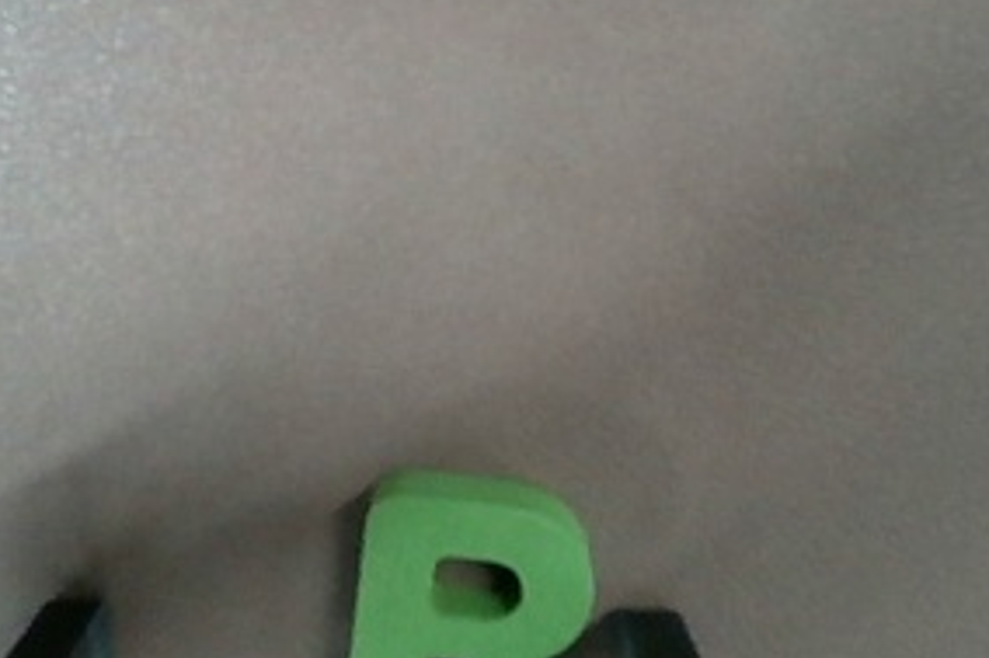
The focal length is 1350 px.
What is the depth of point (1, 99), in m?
0.14
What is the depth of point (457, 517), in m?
0.14
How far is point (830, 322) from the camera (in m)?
0.14
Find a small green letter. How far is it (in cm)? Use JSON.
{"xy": [478, 586], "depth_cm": 14.7}
